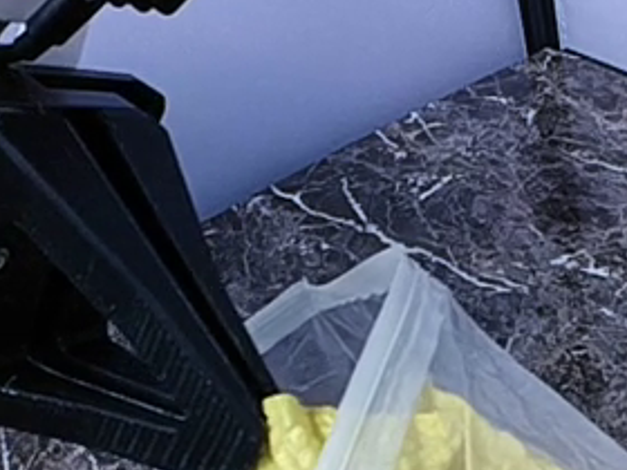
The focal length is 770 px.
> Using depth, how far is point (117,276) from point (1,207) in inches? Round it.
approx 1 inch
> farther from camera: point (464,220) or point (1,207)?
Point (464,220) is the more distant one.
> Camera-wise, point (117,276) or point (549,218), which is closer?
point (117,276)
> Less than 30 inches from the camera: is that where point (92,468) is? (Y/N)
Y.
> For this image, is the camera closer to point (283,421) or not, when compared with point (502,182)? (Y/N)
Y.
